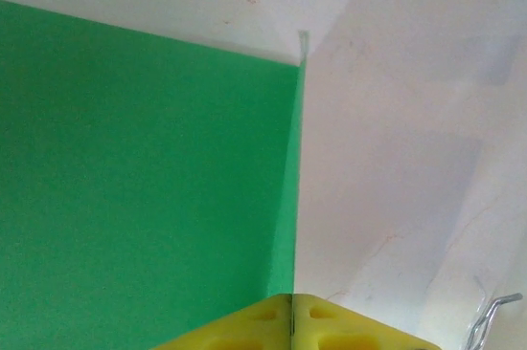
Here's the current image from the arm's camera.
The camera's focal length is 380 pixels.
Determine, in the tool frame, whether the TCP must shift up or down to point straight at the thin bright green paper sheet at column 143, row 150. Up.
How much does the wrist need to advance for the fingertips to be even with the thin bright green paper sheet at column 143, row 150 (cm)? 3.1 centimetres.
